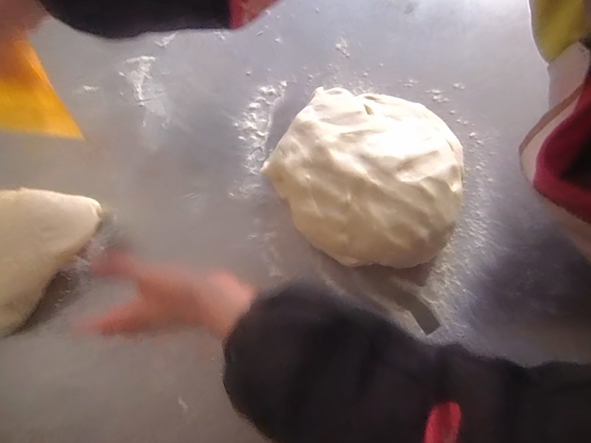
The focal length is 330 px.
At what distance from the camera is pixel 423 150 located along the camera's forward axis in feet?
1.11

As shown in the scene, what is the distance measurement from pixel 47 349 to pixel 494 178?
20.74 inches

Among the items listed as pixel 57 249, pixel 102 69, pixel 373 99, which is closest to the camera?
pixel 57 249

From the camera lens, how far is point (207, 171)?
39.5 centimetres

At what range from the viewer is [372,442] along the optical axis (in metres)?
0.19

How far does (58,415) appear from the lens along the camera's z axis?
0.34m

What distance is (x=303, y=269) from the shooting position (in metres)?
0.36

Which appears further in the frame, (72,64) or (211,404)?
(72,64)

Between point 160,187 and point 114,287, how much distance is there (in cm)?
12.3

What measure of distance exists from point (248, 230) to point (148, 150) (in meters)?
0.16

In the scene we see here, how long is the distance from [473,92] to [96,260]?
487 mm

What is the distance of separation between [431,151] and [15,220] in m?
0.42

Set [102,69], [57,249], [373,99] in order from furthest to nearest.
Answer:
[102,69] → [373,99] → [57,249]

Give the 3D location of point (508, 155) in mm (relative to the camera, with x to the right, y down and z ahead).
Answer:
(249, -77, 384)

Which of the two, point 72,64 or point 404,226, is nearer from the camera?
point 404,226

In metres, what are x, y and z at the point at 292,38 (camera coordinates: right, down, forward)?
(-0.004, -0.240, 0.431)

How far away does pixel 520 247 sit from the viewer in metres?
0.36

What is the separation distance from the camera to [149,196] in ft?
1.27

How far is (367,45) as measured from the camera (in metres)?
0.43

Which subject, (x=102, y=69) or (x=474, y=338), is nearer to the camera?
(x=474, y=338)

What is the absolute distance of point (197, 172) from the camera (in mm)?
394

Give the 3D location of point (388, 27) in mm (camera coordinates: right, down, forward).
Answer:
(122, -255, 432)

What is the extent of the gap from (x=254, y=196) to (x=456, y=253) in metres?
0.23
